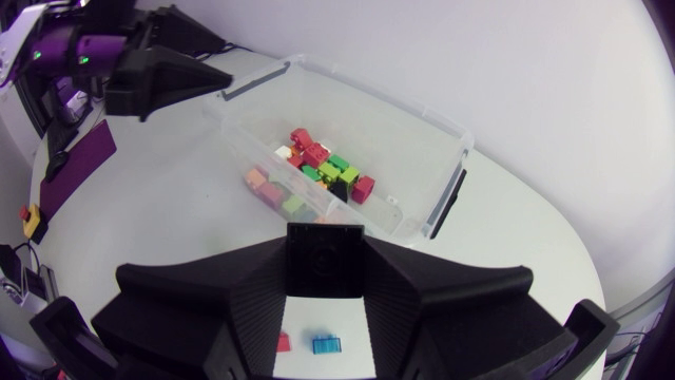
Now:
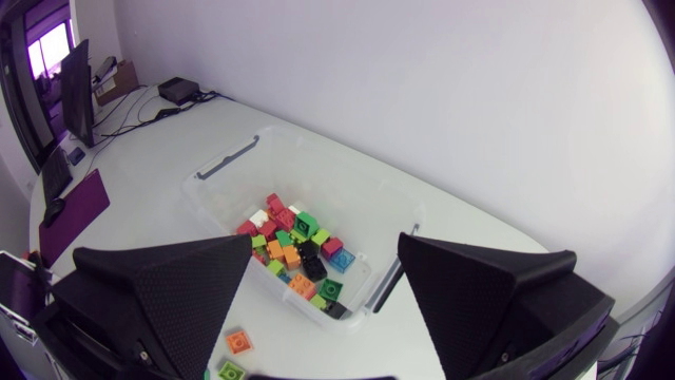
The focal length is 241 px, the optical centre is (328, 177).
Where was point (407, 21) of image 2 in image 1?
out of view
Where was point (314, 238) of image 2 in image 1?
[343, 175]
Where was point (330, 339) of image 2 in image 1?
hidden
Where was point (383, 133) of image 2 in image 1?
[411, 83]
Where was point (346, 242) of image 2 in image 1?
[376, 183]
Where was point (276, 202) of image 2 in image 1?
[304, 136]
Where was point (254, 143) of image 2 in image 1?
[284, 69]
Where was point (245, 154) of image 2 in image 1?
[274, 79]
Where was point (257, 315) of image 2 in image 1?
hidden
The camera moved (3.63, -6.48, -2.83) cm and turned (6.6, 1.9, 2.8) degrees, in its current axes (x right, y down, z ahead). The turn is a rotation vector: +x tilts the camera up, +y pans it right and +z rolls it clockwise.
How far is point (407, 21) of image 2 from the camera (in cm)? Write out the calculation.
Match in image 1: out of view, so can't triangulate
Depth by eye ≈ 37.9 cm
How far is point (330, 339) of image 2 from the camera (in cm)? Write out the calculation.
Match in image 1: hidden, so can't triangulate
Depth by eye ≈ 30.7 cm
